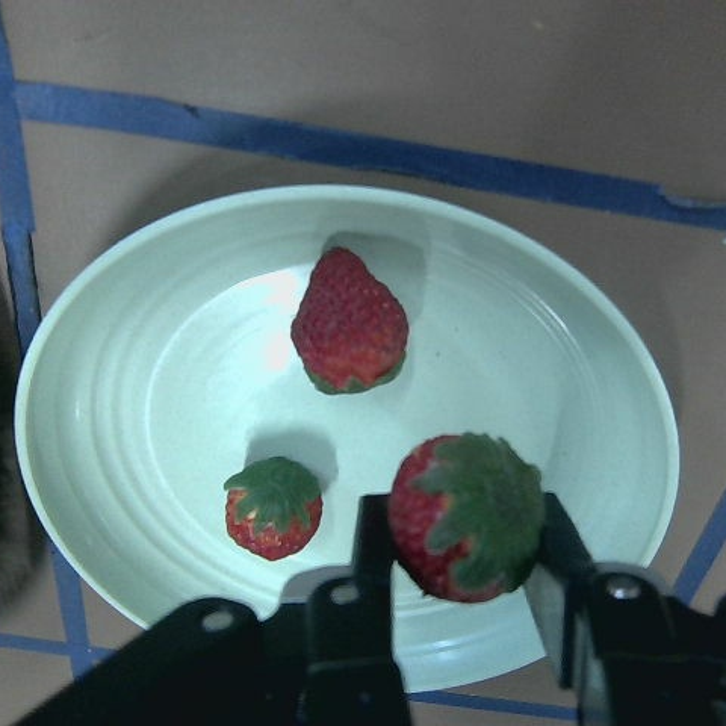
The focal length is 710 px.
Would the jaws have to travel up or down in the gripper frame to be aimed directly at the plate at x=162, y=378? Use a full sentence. For pointing at the plate at x=162, y=378, the required vertical shift in the gripper frame is up.
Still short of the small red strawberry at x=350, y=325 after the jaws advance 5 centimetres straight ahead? no
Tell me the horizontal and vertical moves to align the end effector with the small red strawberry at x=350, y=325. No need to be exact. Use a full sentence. The alignment correction needed for the small red strawberry at x=350, y=325 in the gripper's own frame is 3 centimetres to the left and 4 centimetres up.
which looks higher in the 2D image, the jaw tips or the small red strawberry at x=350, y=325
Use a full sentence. In the 2D image, the small red strawberry at x=350, y=325 appears higher than the jaw tips.
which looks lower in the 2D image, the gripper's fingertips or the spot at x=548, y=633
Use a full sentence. In the 2D image, the spot at x=548, y=633 appears lower than the gripper's fingertips.
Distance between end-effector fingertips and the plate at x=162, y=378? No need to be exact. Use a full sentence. The separation between the fingertips and the plate measures 11 centimetres.
